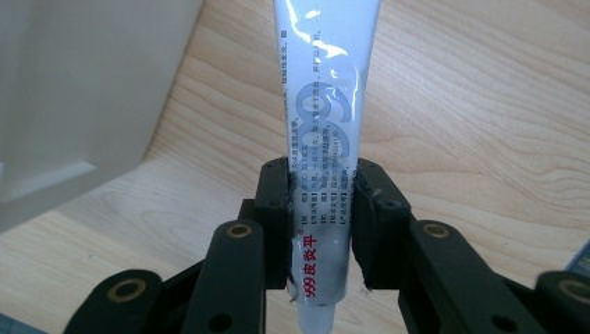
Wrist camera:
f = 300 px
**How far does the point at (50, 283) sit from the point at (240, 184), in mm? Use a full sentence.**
Measured in 3D, the distance from the point at (240, 184) to the point at (50, 283) is 158 millimetres.

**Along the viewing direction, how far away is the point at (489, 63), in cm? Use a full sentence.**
The estimated depth of the point at (489, 63) from the camera is 17.7 centimetres.

